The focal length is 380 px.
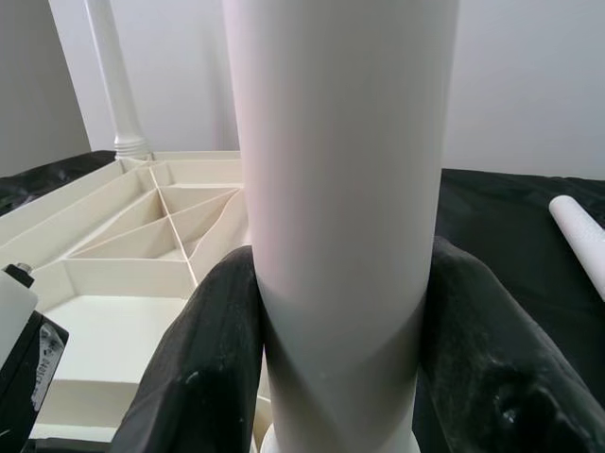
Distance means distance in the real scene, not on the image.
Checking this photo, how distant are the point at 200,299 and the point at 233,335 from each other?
10 millimetres

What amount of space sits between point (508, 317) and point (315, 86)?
0.047 m

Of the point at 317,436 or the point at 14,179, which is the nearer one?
the point at 317,436

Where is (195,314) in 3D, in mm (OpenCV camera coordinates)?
(-19, 17, 65)

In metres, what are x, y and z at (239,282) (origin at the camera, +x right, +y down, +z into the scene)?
(-0.013, 0.013, 0.073)

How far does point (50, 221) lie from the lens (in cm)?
34.6

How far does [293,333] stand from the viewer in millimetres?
71

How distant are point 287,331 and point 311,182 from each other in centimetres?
3.0

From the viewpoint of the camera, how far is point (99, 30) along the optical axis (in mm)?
495

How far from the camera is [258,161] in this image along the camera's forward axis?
0.212ft

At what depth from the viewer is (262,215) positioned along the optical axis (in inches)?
2.65

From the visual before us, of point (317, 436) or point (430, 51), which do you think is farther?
point (317, 436)

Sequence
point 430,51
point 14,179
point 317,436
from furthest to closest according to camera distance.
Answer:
1. point 14,179
2. point 317,436
3. point 430,51

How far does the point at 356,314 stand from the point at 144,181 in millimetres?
484

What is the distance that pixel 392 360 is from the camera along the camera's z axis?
72 mm

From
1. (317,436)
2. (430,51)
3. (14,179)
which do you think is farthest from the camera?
(14,179)

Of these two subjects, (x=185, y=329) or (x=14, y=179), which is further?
(x=14, y=179)

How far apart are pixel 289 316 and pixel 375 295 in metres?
0.017

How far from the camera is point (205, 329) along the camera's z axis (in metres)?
0.062

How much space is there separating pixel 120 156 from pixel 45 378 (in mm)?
511

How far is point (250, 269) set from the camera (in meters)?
0.078

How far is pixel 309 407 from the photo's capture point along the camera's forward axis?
7.6cm

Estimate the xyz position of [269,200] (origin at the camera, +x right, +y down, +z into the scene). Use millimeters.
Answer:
(-6, -3, 65)
